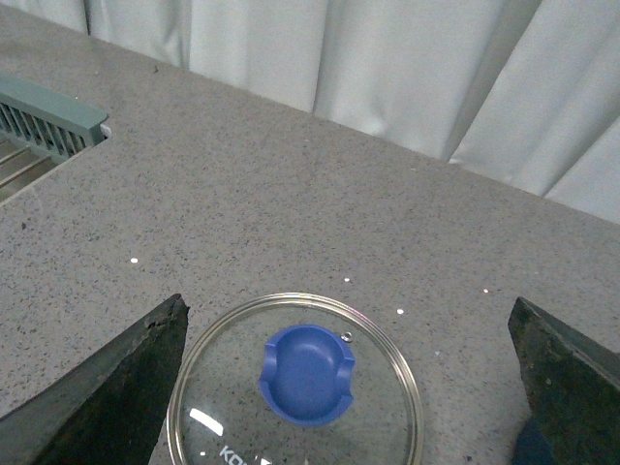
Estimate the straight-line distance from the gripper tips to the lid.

13.6 cm

